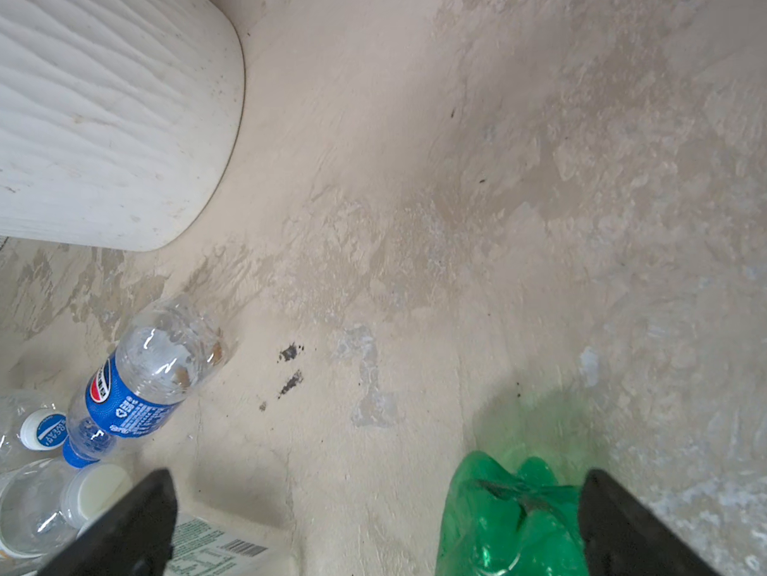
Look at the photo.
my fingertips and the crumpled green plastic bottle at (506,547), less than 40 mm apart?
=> No.
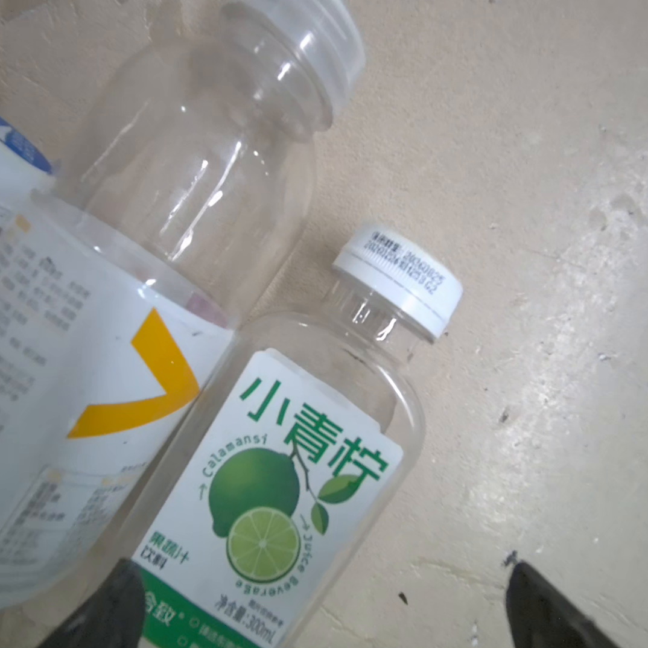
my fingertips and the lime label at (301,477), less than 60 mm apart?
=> Yes.
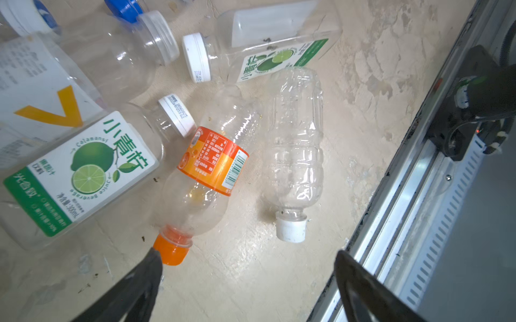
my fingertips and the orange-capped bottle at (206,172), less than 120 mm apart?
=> Yes.
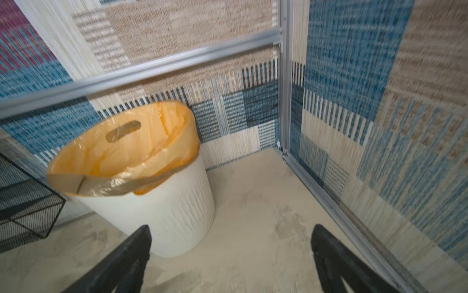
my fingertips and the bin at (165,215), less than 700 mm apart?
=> Yes.
